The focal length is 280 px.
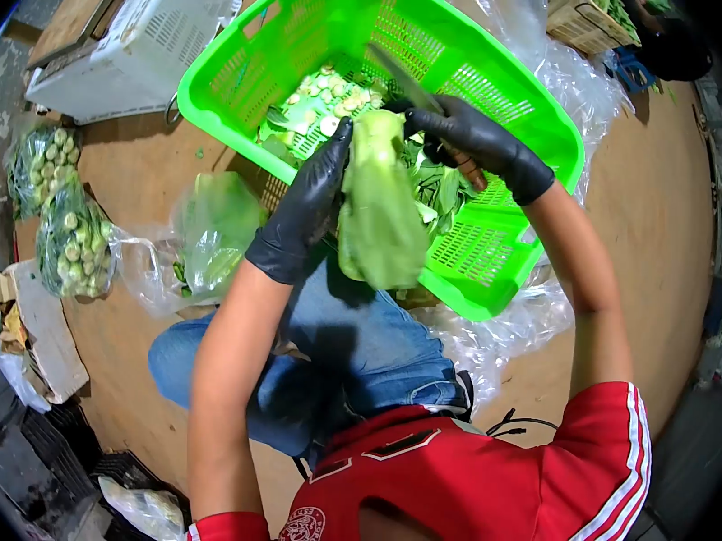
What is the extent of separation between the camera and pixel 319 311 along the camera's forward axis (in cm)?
42.0

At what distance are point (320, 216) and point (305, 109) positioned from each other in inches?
22.86

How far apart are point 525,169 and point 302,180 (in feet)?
0.681

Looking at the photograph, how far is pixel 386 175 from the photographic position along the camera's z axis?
243 mm

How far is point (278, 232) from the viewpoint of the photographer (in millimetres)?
226

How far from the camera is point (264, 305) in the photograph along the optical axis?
0.243 meters

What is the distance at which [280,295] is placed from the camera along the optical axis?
256 millimetres

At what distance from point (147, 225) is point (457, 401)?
35.93 inches

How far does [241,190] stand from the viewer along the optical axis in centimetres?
62.1

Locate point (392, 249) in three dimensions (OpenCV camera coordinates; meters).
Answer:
(0.027, -0.018, 0.236)

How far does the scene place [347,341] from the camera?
0.433 metres

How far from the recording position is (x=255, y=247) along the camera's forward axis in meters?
0.233

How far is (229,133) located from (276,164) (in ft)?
0.297

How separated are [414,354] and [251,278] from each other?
12.54 inches

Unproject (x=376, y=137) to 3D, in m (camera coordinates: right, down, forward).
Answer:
(0.016, -0.128, 0.247)

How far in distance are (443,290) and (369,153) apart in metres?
0.252

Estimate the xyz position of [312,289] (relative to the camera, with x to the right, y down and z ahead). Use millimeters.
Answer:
(-74, 29, 418)

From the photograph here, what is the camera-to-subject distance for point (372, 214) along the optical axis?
241 mm
